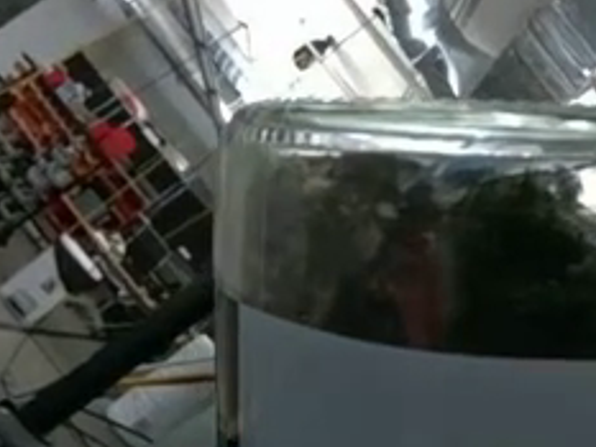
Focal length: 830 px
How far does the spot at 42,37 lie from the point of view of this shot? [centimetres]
478 cm
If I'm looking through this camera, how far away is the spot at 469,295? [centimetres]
6 cm
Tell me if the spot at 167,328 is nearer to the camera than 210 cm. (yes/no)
yes
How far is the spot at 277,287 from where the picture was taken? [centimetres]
7 cm
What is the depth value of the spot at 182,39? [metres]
4.87 m
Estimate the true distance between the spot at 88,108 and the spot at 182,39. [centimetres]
65 cm
